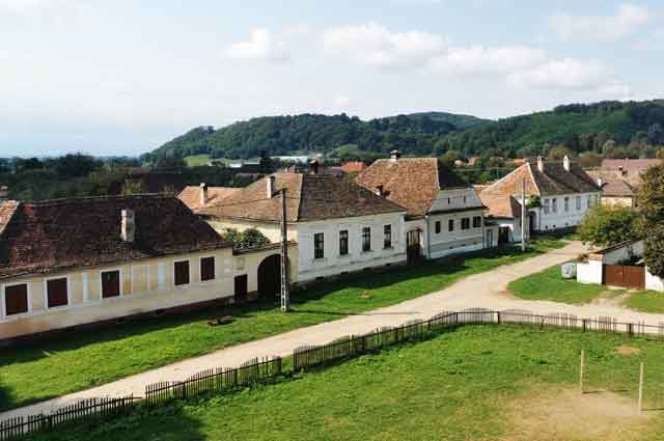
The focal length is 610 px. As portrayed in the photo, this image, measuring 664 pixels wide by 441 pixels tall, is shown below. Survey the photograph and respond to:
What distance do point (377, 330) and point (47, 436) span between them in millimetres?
13297

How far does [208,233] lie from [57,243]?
7.63m

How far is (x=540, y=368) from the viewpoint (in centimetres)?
2197

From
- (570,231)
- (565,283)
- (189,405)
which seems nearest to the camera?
(189,405)

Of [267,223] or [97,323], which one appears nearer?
[97,323]

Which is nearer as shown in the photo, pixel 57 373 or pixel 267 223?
pixel 57 373

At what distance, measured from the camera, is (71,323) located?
2673cm

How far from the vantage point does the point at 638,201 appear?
121 feet

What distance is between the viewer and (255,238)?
122 feet

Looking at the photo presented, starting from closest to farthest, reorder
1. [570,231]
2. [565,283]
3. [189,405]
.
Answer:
[189,405] → [565,283] → [570,231]

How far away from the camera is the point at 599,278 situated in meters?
36.2

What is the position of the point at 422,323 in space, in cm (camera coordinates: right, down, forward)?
(401, 454, 2719)

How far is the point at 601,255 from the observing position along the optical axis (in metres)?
36.4

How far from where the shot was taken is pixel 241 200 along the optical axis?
4153 cm

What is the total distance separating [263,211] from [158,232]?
9194 millimetres

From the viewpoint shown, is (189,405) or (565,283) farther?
(565,283)

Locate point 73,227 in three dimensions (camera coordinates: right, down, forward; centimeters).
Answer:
(-1206, 34, 2866)

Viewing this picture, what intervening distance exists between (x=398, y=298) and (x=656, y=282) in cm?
1407

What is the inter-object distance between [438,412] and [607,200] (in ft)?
205

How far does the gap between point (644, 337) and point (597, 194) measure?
4700 cm

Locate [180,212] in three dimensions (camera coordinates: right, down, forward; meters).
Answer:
(-8.11, -0.44, 32.81)

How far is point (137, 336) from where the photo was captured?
26375mm

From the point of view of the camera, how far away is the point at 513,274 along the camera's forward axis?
40875 mm
